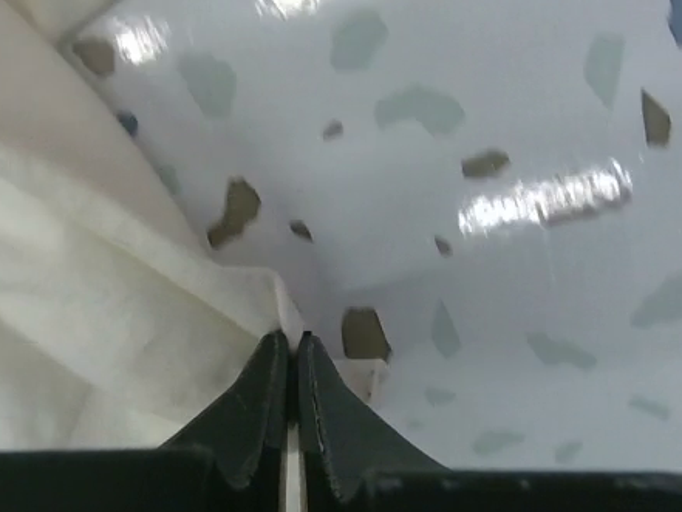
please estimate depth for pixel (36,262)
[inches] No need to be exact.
6 in
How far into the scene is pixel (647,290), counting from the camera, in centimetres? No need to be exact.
15 cm
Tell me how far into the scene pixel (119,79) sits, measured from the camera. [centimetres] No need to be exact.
14 cm
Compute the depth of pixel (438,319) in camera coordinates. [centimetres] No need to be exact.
16 cm
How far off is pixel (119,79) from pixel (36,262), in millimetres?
48 mm
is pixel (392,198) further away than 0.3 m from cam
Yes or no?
no
